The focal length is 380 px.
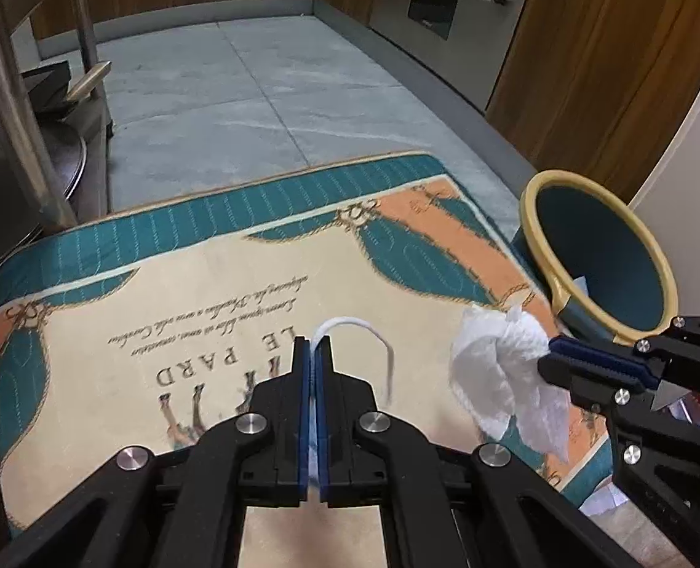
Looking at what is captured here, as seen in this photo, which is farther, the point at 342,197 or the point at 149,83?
the point at 149,83

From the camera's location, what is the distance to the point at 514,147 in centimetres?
76.7

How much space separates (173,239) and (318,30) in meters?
1.360

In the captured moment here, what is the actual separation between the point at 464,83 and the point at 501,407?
0.886 metres

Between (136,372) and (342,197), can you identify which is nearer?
(136,372)

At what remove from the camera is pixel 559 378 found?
0.154 meters

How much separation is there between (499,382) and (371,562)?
142 millimetres

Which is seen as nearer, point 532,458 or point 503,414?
point 503,414

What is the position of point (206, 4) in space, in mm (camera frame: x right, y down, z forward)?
(-542, -1112, 1124)

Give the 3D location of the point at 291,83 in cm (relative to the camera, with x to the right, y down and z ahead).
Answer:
(-15.4, -56.5, 95.3)

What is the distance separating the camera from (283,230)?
33.8 cm

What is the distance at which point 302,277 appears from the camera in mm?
315

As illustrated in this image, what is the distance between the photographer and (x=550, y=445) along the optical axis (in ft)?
0.541

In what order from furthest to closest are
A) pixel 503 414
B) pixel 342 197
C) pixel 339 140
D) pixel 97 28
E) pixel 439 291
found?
pixel 97 28 > pixel 339 140 > pixel 342 197 > pixel 439 291 > pixel 503 414

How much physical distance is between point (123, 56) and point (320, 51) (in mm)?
704

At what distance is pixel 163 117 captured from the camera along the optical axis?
2.555 feet

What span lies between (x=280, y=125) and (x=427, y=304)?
26.21 inches

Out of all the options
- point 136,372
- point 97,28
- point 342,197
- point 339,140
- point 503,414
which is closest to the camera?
point 503,414

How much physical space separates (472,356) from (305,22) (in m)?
1.606

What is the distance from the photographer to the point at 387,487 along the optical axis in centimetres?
6.7

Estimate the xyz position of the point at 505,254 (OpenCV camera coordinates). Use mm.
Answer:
(161, -28, 366)

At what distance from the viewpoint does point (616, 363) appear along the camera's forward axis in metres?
0.135

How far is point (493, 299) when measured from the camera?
0.335m
